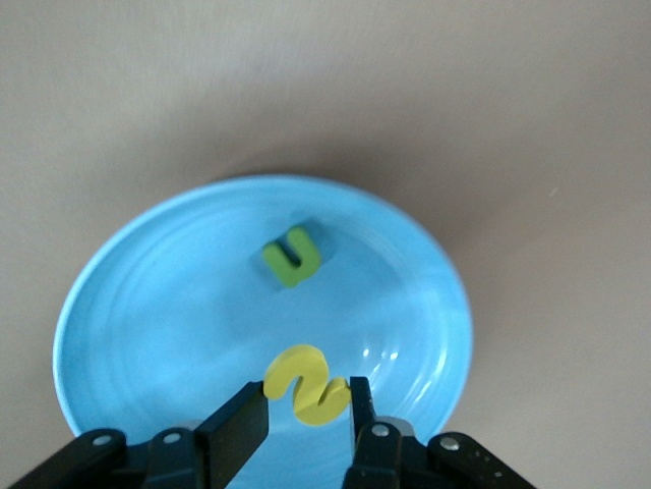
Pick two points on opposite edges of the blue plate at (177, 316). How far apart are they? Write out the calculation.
Actual size ≈ 18.1 cm
Edges: (62, 311), (467, 308)
Size in pixels = √((467 - 62)² + (311 - 308)²) = 405 px
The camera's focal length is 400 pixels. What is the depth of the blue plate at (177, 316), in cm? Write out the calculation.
Distance = focal length × actual size / size in pixels = 400 × 18.1 / 405 = 17.9 cm
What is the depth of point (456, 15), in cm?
17.2
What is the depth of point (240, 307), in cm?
19.6
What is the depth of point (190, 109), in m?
0.17
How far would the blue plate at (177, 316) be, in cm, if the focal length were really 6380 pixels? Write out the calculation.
Distance = focal length × actual size / size in pixels = 6380 × 18.1 / 405 = 285.1 cm
